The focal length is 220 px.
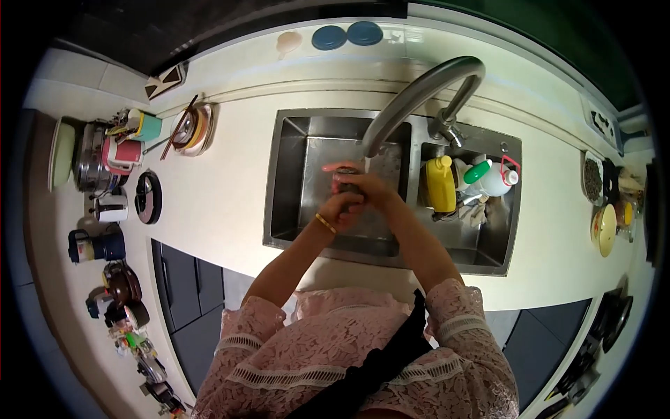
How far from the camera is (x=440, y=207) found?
0.52m

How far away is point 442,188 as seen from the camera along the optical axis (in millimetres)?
503

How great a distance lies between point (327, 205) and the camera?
0.42 metres

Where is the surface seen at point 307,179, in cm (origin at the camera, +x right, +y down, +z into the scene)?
(-9.8, -12.0, 81.3)

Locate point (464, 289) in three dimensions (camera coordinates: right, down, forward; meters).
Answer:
(0.197, 0.118, 0.265)

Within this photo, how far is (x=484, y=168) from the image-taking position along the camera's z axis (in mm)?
444

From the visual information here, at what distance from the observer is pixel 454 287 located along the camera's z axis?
0.26m

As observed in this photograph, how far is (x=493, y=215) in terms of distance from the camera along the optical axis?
0.64 meters

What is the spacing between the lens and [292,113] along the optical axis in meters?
0.59

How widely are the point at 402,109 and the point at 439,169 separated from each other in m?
0.39

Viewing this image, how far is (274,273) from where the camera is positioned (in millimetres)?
373

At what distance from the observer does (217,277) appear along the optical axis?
150.1cm

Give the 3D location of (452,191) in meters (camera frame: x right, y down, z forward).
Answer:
(0.310, -0.053, 0.497)
